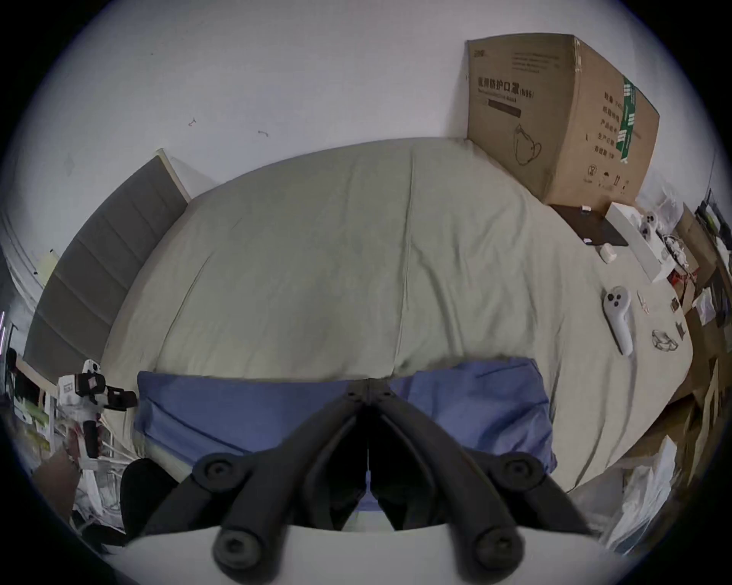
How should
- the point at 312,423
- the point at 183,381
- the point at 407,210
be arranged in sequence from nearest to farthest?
the point at 312,423, the point at 183,381, the point at 407,210

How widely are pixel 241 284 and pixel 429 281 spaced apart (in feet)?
1.152

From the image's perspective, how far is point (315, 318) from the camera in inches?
12.44

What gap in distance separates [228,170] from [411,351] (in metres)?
1.172

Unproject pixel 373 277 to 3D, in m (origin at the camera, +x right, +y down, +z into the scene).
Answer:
(0.012, -0.025, 0.345)

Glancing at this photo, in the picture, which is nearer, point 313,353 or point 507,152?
point 313,353

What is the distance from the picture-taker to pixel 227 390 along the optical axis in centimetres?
26.2

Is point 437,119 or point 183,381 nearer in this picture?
point 183,381

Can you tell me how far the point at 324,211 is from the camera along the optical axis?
48.5 centimetres

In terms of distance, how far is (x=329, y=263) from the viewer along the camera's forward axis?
37.9cm

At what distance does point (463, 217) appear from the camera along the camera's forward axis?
40.7 cm

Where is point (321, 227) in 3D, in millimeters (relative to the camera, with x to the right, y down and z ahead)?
(-95, -142, 448)

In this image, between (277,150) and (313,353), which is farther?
(277,150)

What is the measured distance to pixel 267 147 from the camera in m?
0.787

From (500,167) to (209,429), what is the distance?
97.8cm

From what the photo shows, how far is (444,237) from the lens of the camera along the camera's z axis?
0.378 metres

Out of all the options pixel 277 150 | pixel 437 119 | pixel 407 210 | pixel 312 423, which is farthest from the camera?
pixel 277 150

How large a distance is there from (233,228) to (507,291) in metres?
0.673

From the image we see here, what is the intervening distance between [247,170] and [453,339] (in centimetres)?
114.1

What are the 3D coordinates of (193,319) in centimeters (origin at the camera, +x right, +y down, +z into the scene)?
(-35.7, 5.5, 35.5)

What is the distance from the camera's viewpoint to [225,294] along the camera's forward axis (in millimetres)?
378

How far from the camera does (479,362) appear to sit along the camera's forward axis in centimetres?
23.7

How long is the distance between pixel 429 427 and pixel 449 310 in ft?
0.804
